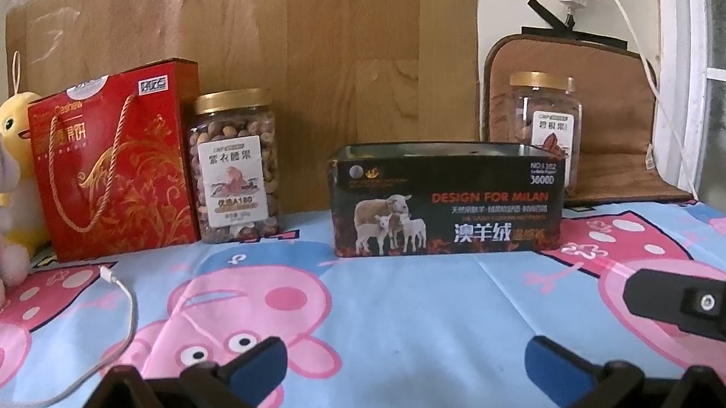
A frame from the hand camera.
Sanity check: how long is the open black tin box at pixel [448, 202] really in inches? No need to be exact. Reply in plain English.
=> Tip to tip, the open black tin box at pixel [448, 202] measures about 8 in.
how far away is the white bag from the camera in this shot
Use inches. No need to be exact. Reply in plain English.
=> I can't tell, because I don't see any white bag.
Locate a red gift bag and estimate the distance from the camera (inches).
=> [116, 159], 12 in
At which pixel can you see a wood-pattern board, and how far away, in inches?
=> [239, 14], 15 in
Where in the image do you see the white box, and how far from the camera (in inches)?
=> I can't tell, because I don't see any white box.
